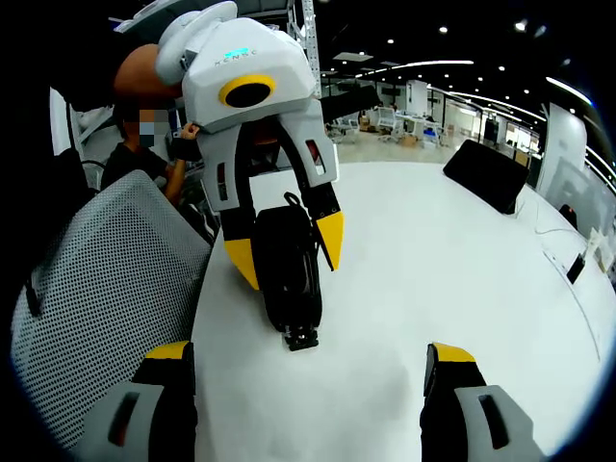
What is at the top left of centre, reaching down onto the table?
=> It is a white and grey robotic gripper with yellow-tipped fingers.
how far the point at (287, 266) from the point at (387, 333)
No need to be exact. Tell me briefly.
=> approx 0.10 metres
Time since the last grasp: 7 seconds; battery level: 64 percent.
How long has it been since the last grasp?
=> It has been 7 seconds since the last grasp.
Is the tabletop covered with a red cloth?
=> No, the tabletop is bare and white.
is the camera less than 0.075 metres away from the point at (381, 351)
Yes or no?
=> no
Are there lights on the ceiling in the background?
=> Yes, there are bright lights on the dark ceiling.
Report the depth value at the point at (287, 266). No need to be exact. Tell me briefly.
=> About 0.14 metres from the camera.
